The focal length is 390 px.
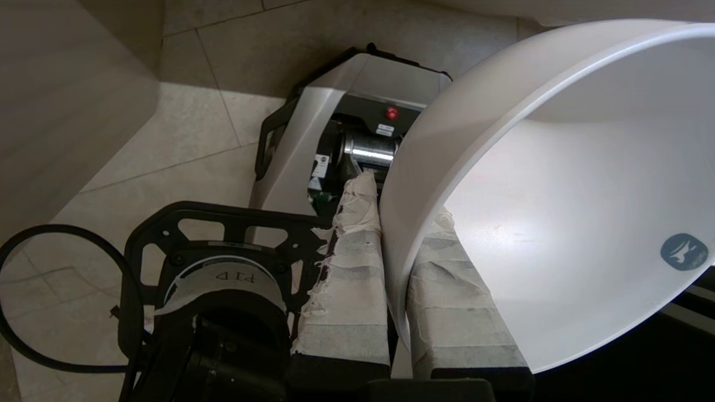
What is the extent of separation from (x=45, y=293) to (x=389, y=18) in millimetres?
1366

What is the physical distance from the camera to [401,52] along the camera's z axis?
115.0 cm

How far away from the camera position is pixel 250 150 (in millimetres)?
1175

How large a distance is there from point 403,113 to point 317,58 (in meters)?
0.319

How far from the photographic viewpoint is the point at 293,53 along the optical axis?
1088 millimetres

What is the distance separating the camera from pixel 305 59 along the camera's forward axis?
1.100 metres

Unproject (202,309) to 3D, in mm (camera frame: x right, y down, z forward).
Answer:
(-95, 67, 238)

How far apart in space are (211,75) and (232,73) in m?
0.056

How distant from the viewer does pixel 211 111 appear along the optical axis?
110.8 centimetres

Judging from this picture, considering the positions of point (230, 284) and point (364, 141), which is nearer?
point (230, 284)

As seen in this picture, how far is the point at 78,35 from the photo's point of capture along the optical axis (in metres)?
0.526

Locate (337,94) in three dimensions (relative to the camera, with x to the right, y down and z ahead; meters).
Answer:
(-0.047, -0.248, 0.915)

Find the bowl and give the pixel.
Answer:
(570,188)

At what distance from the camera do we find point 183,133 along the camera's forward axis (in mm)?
1118

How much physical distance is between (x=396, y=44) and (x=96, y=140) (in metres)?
0.814

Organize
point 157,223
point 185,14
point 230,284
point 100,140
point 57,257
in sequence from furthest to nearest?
point 57,257 → point 185,14 → point 100,140 → point 157,223 → point 230,284

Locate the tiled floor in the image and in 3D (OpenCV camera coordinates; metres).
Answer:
(168,147), at (-0.544, -0.155, 1.126)

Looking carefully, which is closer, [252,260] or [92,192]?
[252,260]

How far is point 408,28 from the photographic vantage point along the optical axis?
3.692 ft

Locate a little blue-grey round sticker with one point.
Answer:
(684, 252)
